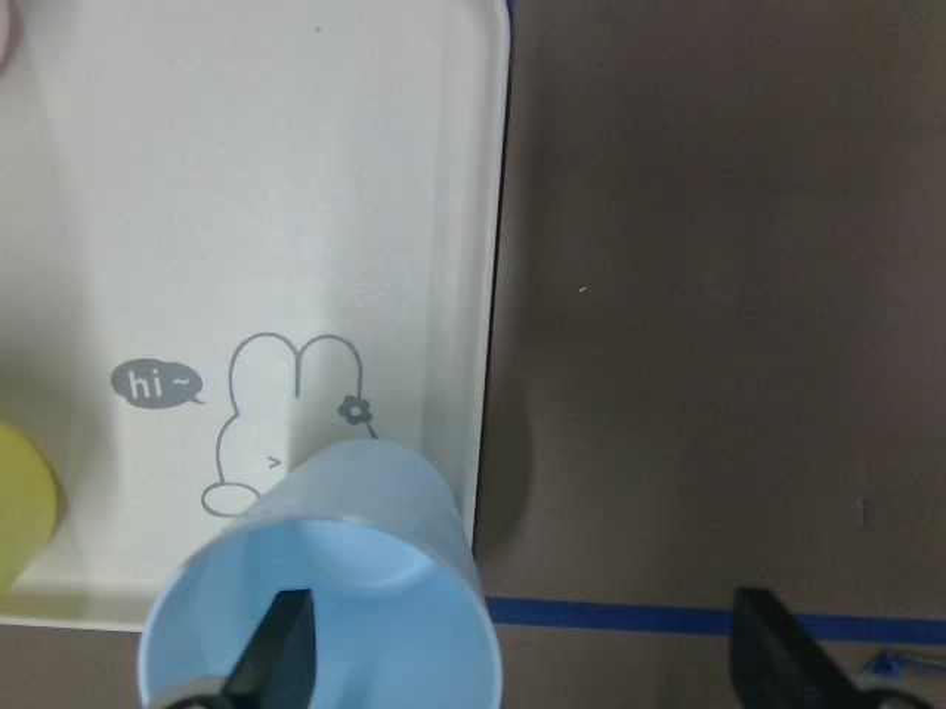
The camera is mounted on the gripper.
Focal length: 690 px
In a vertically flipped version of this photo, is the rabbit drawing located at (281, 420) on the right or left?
left
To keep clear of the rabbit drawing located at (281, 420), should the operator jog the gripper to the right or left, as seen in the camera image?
right
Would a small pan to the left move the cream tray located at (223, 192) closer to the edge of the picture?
no
